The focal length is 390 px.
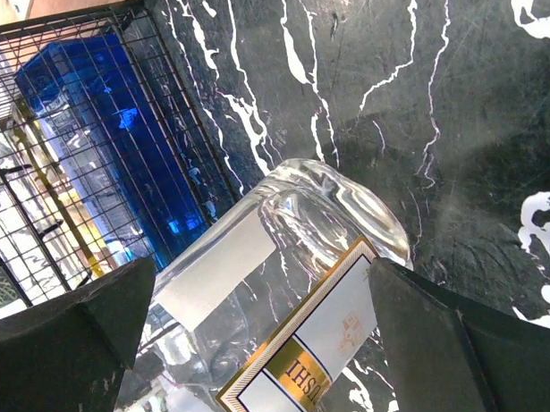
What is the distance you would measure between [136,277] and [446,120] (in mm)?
127

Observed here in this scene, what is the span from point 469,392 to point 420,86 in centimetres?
11.3

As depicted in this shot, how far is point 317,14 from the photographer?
168mm

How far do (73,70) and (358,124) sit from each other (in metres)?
0.187

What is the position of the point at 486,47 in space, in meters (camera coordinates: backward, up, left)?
(-0.129, 0.052, -0.070)

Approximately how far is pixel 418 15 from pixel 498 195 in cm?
7.3

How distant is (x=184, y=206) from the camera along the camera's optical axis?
296 millimetres

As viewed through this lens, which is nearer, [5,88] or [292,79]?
[292,79]

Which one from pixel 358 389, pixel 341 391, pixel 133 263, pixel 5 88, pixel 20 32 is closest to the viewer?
pixel 133 263

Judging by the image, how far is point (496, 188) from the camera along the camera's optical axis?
149mm

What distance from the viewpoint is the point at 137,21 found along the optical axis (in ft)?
0.857

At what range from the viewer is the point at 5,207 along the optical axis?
207 millimetres

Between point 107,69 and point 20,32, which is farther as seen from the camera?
point 107,69

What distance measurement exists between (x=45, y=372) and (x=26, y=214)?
0.564 ft

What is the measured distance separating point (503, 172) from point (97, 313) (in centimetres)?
14.4

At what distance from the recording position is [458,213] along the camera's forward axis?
166 millimetres

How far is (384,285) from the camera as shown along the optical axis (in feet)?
0.424

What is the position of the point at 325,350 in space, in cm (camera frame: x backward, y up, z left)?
(-13.4, -5.0, -1.8)

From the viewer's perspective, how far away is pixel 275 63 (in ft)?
0.652

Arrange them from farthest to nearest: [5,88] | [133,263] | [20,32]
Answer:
[5,88]
[20,32]
[133,263]

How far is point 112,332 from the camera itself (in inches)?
4.13

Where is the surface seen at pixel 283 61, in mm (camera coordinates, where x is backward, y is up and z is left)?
(-194, 72, -4)

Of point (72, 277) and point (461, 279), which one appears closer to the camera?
point (461, 279)
